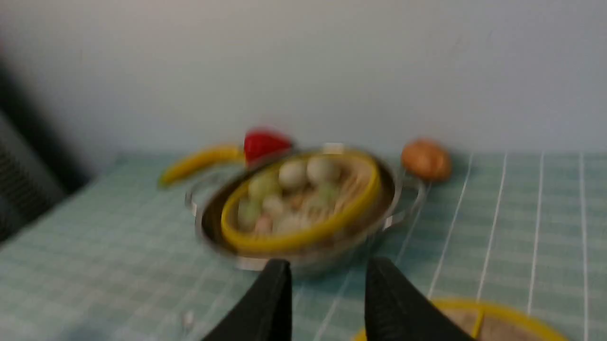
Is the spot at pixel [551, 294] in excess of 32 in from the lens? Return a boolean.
false

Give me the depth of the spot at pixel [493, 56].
Close to 0.547 m.

